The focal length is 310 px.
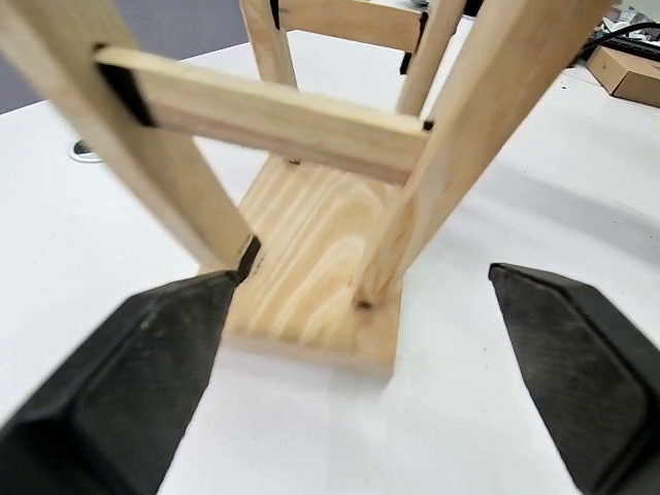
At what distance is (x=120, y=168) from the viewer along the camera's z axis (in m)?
0.100

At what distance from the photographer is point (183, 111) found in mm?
87

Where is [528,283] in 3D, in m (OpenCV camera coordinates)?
(0.046, 0.005, 0.080)

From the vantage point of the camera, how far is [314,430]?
17.9 centimetres

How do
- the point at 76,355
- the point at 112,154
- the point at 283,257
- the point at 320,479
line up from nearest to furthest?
the point at 76,355 < the point at 112,154 < the point at 320,479 < the point at 283,257

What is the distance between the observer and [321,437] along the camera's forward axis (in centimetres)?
17.7

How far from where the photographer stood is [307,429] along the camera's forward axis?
0.179m

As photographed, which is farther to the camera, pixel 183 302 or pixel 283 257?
pixel 283 257

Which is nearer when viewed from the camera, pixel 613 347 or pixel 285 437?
pixel 613 347

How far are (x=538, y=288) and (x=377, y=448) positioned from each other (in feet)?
0.473

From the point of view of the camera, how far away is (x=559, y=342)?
0.067m

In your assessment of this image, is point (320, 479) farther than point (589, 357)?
Yes

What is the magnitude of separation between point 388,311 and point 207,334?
137mm

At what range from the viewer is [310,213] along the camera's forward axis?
257 mm

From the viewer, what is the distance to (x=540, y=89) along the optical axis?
0.237ft

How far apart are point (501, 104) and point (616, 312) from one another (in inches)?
2.07

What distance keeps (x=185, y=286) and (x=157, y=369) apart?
0.067 feet

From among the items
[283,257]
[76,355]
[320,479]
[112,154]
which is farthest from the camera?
[283,257]

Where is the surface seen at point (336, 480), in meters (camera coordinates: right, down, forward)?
(-0.006, 0.114, 0.165)

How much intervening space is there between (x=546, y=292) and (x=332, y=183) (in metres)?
0.229

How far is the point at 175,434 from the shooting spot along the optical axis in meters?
0.068

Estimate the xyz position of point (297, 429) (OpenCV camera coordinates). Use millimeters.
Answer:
(-29, 95, 179)

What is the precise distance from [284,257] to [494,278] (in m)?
0.161
